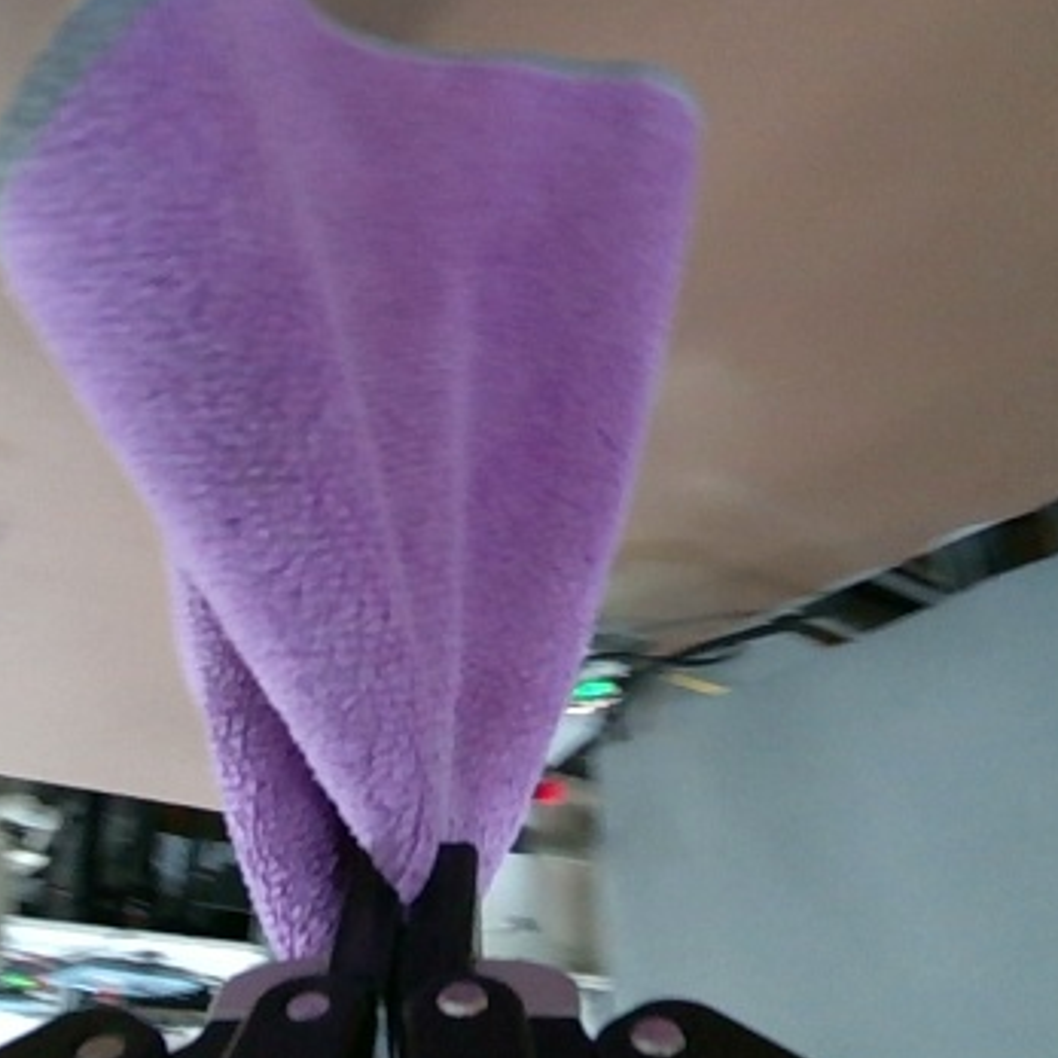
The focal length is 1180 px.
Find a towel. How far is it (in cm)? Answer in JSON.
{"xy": [464, 288], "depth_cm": 21.7}
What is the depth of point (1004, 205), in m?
0.615
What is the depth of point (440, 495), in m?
0.177
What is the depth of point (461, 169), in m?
0.244
